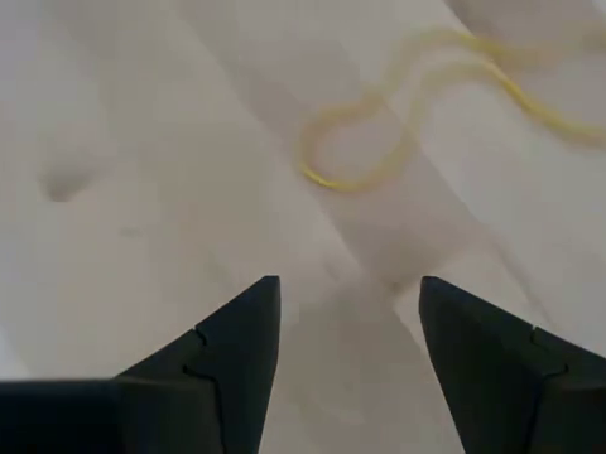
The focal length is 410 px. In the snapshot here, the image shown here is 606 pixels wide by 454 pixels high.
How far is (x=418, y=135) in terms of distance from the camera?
167 mm

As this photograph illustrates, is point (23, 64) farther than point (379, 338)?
Yes

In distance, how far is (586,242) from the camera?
0.507 feet

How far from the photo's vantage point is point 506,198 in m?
0.160

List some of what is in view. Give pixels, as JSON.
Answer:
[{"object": "thin yellow band", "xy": [508, 87]}]

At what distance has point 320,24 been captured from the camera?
0.579 feet

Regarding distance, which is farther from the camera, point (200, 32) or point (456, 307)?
point (200, 32)

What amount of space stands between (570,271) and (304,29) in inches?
5.80

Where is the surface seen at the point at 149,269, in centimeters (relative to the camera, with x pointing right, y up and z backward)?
(-6.4, -1.8, -17.4)

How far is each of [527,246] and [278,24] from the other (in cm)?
14.0

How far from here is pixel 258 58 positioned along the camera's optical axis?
17.8 centimetres

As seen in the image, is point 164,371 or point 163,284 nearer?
point 164,371

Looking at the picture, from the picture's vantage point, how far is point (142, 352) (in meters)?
0.171

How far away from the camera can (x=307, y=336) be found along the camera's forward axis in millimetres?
164

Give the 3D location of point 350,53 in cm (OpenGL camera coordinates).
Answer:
(2.0, 7.4, -17.4)

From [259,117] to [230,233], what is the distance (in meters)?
0.051

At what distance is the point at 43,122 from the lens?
187 millimetres

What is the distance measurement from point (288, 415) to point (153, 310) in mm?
70
